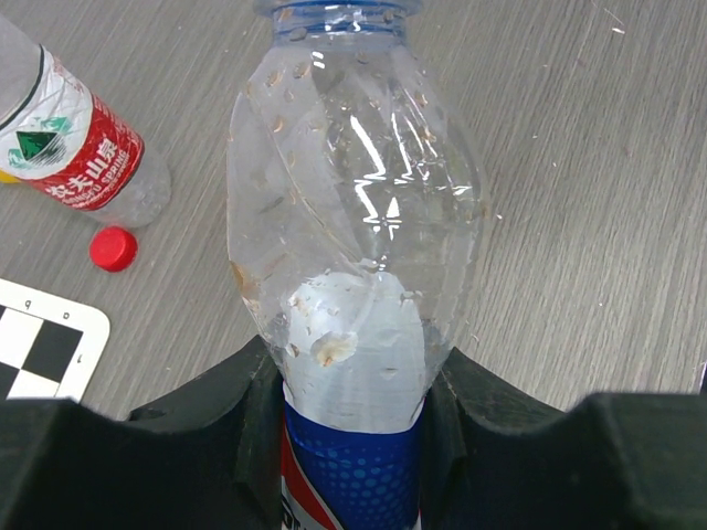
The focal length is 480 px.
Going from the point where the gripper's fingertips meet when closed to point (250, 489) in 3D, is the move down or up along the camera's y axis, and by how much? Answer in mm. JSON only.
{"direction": "down", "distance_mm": 19}

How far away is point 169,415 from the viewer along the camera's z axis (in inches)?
2.79

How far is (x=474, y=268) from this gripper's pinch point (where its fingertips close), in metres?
0.160

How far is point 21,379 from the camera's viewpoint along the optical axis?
0.333 meters

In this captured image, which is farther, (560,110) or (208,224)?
(208,224)

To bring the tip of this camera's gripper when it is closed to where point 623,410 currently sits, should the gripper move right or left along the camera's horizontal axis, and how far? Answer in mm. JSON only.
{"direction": "right", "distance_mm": 21}

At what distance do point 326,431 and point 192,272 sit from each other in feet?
0.866

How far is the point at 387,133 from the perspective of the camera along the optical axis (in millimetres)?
83

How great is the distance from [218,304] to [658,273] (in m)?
0.270

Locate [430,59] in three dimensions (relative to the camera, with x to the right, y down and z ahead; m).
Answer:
(0.056, -0.150, 0.346)

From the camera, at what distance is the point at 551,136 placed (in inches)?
12.07

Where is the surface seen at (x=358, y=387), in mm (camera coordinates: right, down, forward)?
(1, 22, 86)

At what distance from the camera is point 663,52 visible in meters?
0.308

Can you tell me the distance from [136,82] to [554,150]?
0.335 m

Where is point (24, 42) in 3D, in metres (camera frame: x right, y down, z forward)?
(-0.163, -0.110, 0.236)

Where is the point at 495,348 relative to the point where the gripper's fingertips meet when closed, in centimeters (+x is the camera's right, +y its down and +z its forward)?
(8.3, 2.9, 12.4)

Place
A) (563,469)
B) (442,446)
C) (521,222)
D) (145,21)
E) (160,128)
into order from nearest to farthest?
(563,469)
(442,446)
(521,222)
(160,128)
(145,21)

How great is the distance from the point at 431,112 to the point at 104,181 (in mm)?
266

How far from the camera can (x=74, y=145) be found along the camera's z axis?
266mm

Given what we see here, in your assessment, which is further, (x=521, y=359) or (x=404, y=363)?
(x=521, y=359)

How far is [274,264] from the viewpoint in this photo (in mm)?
90

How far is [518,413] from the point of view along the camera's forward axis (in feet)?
0.237

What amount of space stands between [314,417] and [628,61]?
1.095 ft

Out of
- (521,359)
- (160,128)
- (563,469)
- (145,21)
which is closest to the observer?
(563,469)

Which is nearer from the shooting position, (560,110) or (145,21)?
(560,110)

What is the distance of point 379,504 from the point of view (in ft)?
0.321

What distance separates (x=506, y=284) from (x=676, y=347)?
9.5cm
